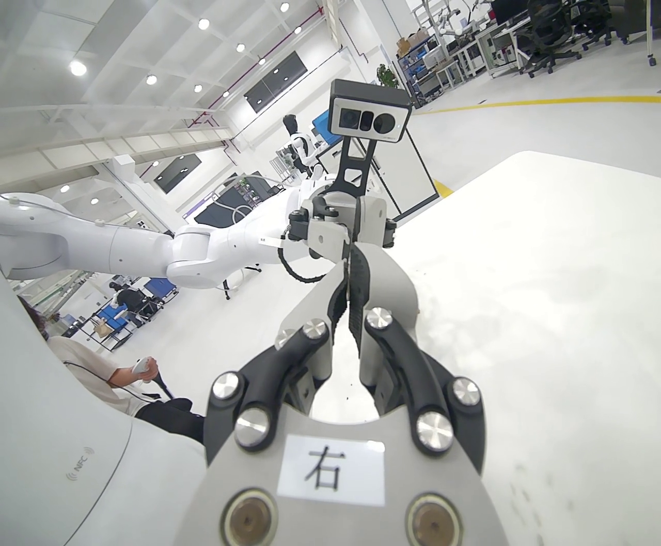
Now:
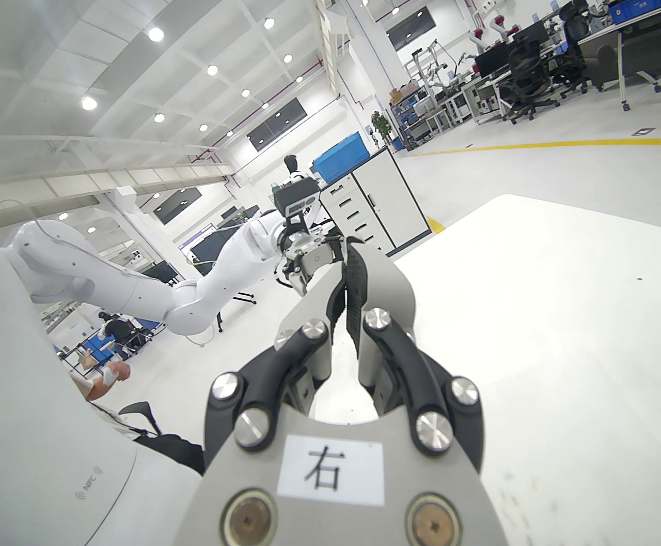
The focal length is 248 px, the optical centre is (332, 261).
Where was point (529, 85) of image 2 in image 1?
[549, 34]
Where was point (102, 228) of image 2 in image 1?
[104, 199]
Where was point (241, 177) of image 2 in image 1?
[241, 141]
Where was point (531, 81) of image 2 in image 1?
[552, 30]
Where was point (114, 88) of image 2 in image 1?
[102, 50]
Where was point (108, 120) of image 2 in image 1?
[100, 85]
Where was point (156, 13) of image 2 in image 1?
out of view
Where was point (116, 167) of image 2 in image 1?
[112, 135]
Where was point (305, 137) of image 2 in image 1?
[306, 95]
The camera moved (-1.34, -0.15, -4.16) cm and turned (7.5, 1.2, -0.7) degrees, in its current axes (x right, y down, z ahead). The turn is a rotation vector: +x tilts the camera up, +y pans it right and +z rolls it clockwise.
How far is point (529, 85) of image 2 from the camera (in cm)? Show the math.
Same point in image 1: (549, 34)
Lens distortion: too large to triangulate
Depth by eye ≈ 342.1 cm
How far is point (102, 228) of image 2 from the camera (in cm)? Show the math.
Same point in image 1: (104, 199)
Lens distortion: too large to triangulate
Depth by eye ≈ 569.3 cm
